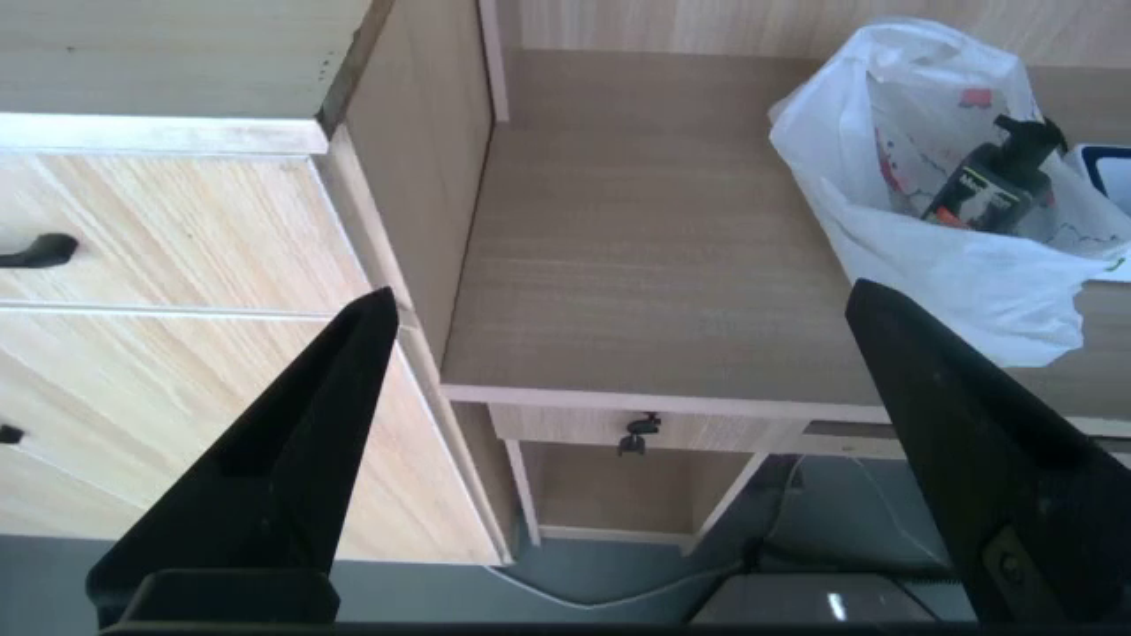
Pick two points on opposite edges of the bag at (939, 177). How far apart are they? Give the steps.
Actual size ≈ 30.5 cm
Edges: (847, 45), (1063, 353)
Size in pixels = √((1063 − 847)² + (353 − 45)²) = 376 px
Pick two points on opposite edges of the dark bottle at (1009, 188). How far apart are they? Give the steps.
Actual size ≈ 6.0 cm
Edges: (968, 156), (1032, 206)
Size in pixels = √((1032 − 968)² + (206 − 156)²) = 81 px
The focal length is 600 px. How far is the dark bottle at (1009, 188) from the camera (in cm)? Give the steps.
Distance from the camera = focal length × actual size ÷ size in pixels = 600 × 6.0 ÷ 81 = 44.4 cm
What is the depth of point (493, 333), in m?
0.486
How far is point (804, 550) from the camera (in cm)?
104.3
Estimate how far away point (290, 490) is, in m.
0.086
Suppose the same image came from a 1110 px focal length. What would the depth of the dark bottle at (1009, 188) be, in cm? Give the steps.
Distance from the camera = focal length × actual size ÷ size in pixels = 1110 × 6.0 ÷ 81 = 82.2 cm
